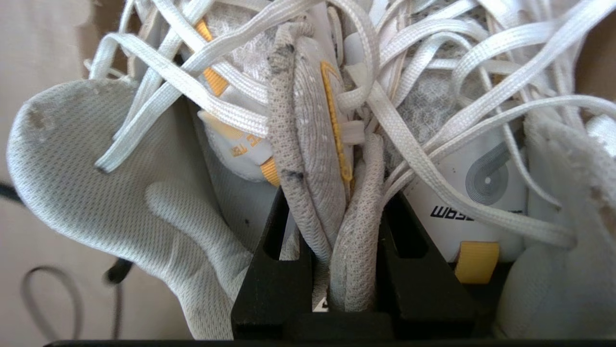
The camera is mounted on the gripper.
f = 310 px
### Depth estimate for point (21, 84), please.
452 mm.

